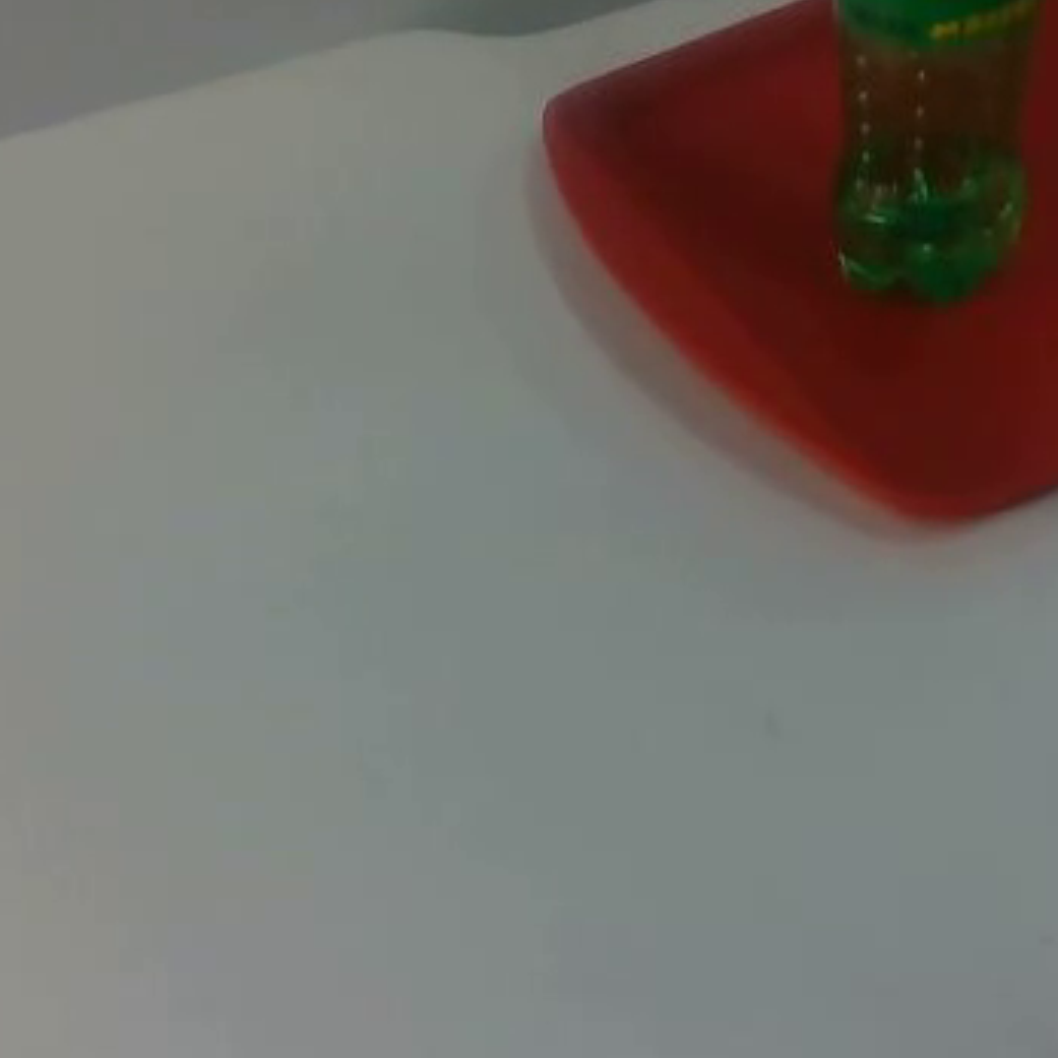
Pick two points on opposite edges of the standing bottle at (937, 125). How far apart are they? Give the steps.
Real span ≈ 5.3 cm
Endpoints: (843, 125), (1019, 125)
Span in pixels = 1019 − 843 = 176 px
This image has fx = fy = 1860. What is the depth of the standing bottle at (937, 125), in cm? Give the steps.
Depth = focal length × real span / span in pixels = 1860 × 5.3 / 176 = 56.0 cm
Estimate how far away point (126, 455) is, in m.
0.60
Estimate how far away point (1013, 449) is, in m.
0.56
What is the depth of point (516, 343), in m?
0.62
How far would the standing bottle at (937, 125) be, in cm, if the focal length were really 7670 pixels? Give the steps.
Depth = focal length × real span / span in pixels = 7670 × 5.3 / 176 = 231.0 cm
